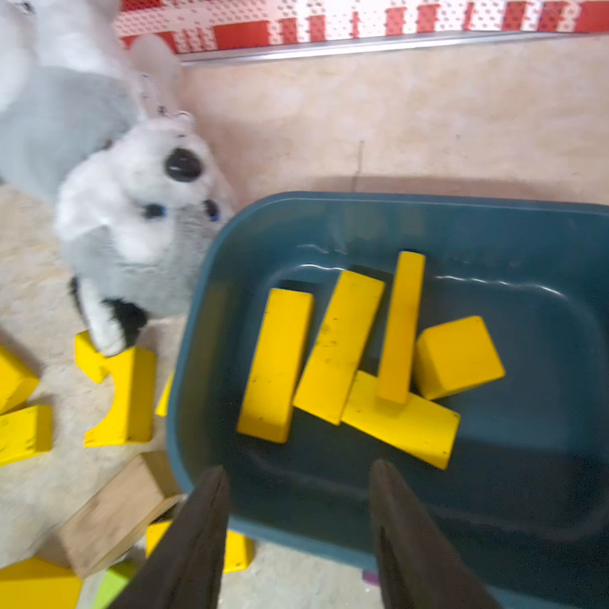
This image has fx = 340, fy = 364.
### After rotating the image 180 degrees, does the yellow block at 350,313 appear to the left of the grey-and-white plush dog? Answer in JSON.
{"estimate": "yes"}

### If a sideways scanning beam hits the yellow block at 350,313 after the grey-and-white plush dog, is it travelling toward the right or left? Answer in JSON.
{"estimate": "right"}

